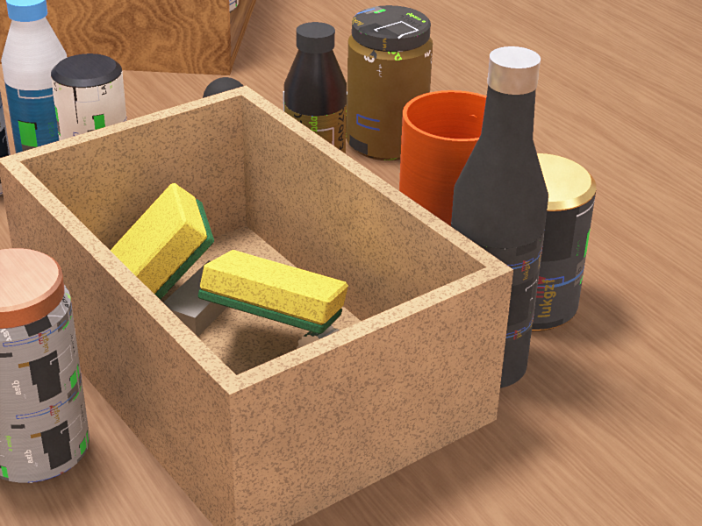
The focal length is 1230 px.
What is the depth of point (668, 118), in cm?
116.3
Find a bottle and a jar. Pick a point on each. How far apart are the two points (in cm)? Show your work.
Bottle: at (508, 194), depth ≈ 75.1 cm
Jar: at (385, 76), depth ≈ 103.5 cm
Difference across the image ≈ 13.3 cm
Depth difference = 103.5 − 75.1 = 28.4 cm
Straight-line distance = √(difference across the image² + depth difference²) = √(13.3² + 28.4²) = 31.4 cm
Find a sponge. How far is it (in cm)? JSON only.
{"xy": [166, 240], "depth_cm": 84.0}
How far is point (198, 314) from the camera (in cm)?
86.1
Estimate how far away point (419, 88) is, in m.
1.052
